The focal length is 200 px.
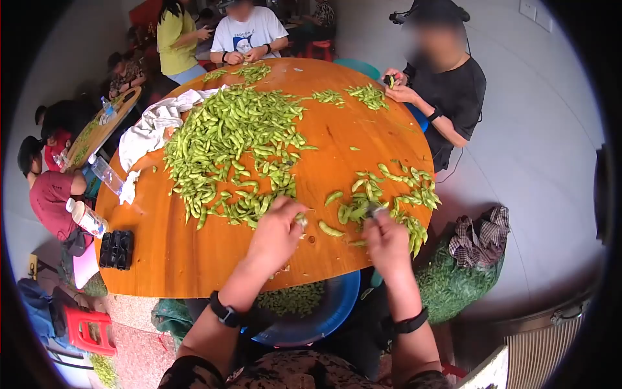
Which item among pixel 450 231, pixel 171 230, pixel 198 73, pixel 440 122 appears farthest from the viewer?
pixel 198 73

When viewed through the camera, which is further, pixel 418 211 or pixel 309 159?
pixel 309 159

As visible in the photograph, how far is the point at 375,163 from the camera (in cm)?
48.8

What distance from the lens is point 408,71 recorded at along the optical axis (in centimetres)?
75.8

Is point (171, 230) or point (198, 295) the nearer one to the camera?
point (198, 295)

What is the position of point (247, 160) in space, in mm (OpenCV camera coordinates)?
(-154, -86, 495)

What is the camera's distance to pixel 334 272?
0.35 m

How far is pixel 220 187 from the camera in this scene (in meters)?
0.46

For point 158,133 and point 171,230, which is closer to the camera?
point 171,230

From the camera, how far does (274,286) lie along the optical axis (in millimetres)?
340

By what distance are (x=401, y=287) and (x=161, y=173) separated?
2.181 ft

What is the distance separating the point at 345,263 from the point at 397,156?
32.9cm

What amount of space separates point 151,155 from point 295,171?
22.03 inches

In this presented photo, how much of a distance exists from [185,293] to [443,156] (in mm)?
1061

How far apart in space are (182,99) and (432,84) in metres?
1.04

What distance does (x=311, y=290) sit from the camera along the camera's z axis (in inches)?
24.03

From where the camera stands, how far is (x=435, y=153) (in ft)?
2.47

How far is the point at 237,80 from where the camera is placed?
0.78m

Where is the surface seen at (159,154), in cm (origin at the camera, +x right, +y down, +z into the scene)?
(-52.7, -14.0, 55.7)

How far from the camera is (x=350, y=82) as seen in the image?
2.439 feet

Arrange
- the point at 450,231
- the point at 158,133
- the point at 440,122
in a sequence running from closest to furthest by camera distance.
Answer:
the point at 158,133, the point at 440,122, the point at 450,231

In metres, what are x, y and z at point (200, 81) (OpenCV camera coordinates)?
(-0.577, -0.611, 0.837)

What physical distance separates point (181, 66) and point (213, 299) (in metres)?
1.49
